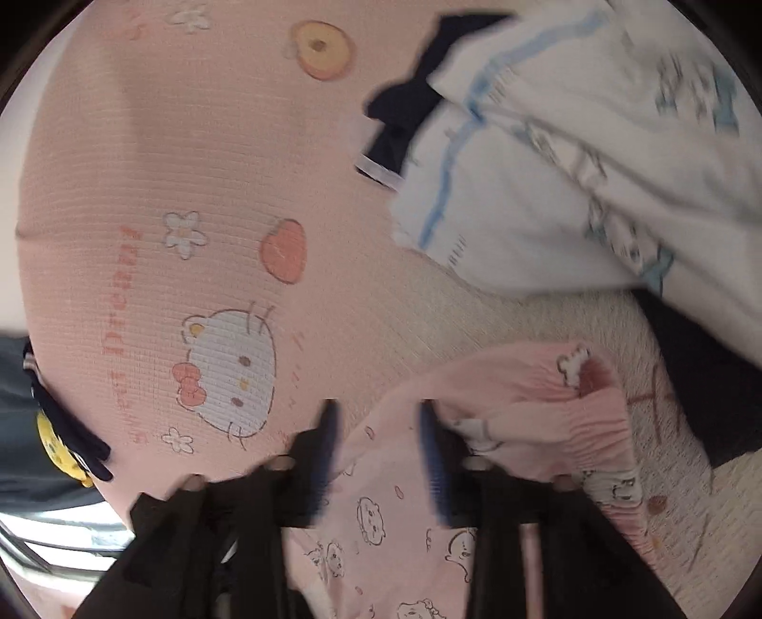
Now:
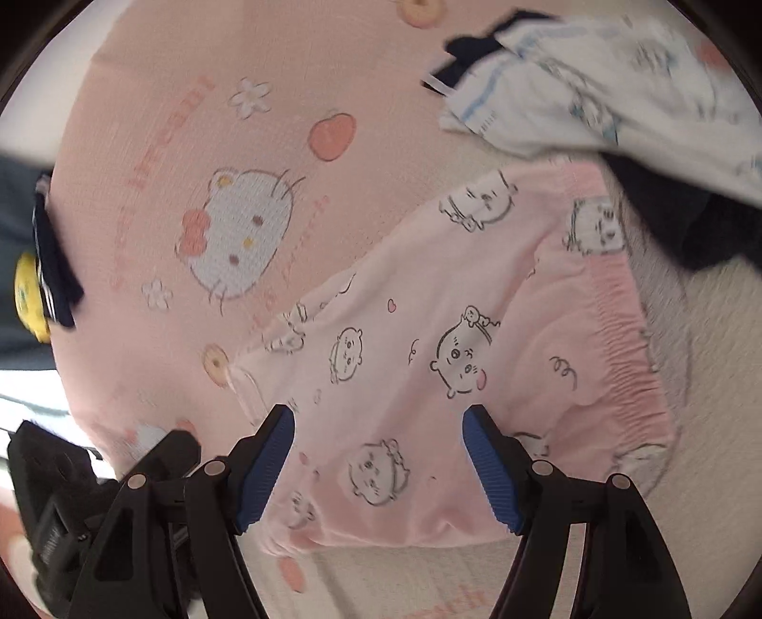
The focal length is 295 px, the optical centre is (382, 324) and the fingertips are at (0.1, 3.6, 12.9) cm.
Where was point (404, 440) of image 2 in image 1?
[436, 601]
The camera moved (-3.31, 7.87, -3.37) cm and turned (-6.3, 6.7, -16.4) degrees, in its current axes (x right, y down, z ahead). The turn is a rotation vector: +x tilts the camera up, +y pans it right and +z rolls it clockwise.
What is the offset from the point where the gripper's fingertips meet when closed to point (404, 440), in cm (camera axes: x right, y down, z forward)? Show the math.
In image 1: (436, 601)
Lens distortion: too large to triangulate
Estimated depth ≈ 14.6 cm
Right of the camera ≈ 1.2 cm
Down from the camera ≈ 6.1 cm
From the fingertips = (right, down, depth) - fingertips = (1.2, 6.1, 14.6) - (0.1, 3.6, 12.9) = (1.1, 2.5, 1.7) cm
Between the fingers? no
